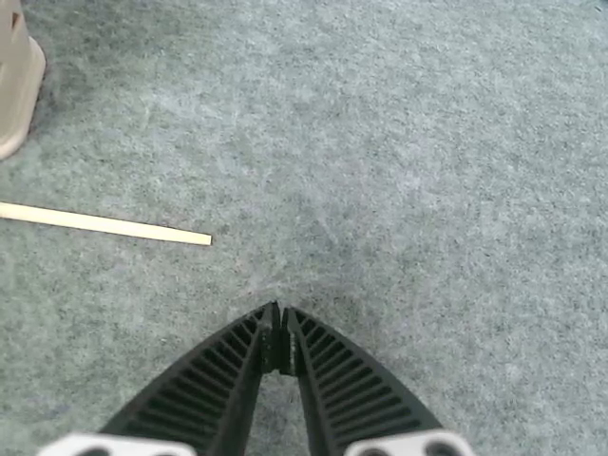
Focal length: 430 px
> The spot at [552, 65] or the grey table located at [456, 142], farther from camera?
The spot at [552, 65]
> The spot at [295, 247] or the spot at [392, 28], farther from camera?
The spot at [392, 28]
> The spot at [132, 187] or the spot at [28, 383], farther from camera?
The spot at [132, 187]
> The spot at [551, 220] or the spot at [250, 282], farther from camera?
The spot at [551, 220]
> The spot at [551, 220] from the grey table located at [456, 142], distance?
Approximately 7.5 centimeters
